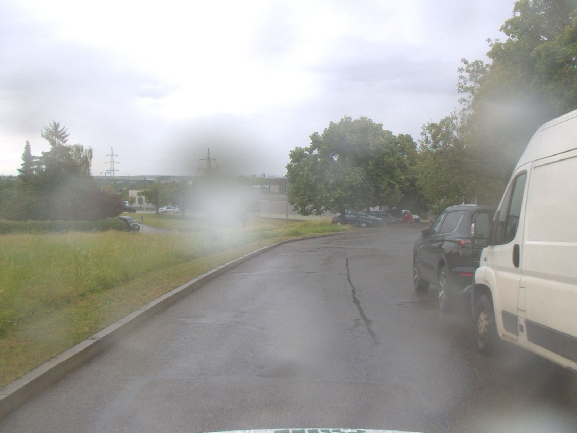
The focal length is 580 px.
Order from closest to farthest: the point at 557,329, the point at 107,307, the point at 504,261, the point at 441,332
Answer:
the point at 557,329, the point at 504,261, the point at 441,332, the point at 107,307

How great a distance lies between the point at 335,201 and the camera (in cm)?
4606

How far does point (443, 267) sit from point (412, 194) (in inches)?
2795

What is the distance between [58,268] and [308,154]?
40.5 meters

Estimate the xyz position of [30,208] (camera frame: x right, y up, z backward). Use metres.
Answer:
(-33.61, 0.96, -76.03)

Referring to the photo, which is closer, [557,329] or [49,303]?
[557,329]

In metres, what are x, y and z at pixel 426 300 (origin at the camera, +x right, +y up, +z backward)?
(2.56, -1.49, -10.80)

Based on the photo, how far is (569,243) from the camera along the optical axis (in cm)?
477

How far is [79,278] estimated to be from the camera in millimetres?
9379

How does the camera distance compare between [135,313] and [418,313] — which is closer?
[135,313]

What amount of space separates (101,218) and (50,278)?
237 ft

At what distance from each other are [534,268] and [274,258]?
14.6m

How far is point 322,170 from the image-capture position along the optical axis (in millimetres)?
48028

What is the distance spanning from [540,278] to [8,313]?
19.7ft

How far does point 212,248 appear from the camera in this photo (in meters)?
19.5

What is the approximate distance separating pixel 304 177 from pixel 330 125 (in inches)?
178

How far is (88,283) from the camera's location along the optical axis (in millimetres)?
9832

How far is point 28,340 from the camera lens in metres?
6.51

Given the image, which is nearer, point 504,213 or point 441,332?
point 504,213

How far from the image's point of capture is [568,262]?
4.78m

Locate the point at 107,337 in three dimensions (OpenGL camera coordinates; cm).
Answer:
(-212, -134, -683)

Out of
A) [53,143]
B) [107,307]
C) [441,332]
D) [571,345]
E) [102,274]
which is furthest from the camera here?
[53,143]

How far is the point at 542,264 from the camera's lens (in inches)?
201
